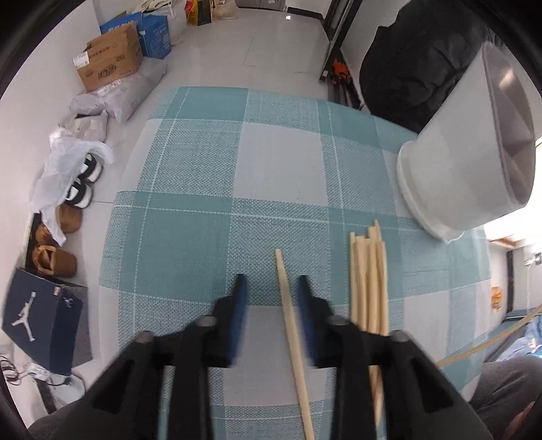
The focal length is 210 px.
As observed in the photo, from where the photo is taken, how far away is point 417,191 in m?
0.14

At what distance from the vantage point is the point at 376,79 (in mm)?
336

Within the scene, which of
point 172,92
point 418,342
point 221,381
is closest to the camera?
point 221,381

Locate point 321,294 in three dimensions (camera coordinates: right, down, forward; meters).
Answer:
(0.034, 0.042, 0.133)

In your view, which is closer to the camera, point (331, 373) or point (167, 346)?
point (167, 346)

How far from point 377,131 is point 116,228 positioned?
26.0 cm

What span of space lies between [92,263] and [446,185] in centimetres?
78.4

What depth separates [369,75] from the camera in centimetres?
36.8

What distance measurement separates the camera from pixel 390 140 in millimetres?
187

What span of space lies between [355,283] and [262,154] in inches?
4.67

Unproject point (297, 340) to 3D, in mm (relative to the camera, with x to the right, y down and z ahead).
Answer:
(17, 71, 122)

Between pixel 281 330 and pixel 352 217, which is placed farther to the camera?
pixel 352 217

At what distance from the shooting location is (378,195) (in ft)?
0.53

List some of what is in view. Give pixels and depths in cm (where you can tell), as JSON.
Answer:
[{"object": "white divided utensil holder", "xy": [466, 162]}, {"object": "single pale wooden chopstick", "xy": [287, 311], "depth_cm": 12.6}, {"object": "teal checked tablecloth", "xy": [209, 169], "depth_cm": 14.4}]

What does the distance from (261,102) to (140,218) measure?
0.481 feet

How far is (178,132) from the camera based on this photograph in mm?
148

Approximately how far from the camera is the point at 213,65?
2.440ft

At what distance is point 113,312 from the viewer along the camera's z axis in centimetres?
10.4
